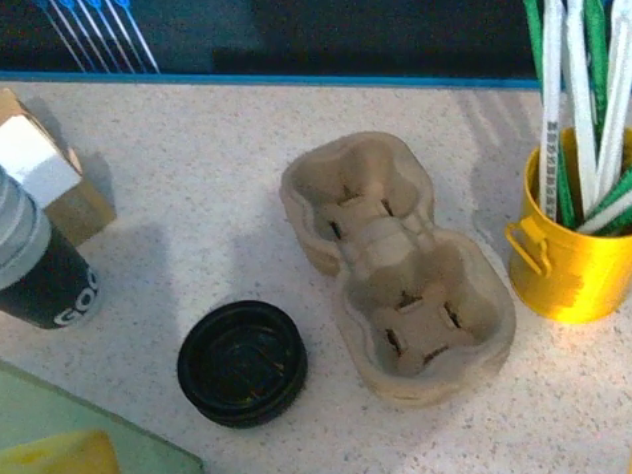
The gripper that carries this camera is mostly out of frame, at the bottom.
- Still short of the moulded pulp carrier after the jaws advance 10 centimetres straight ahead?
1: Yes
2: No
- 1
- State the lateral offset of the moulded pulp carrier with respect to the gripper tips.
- right by 1.8 centimetres
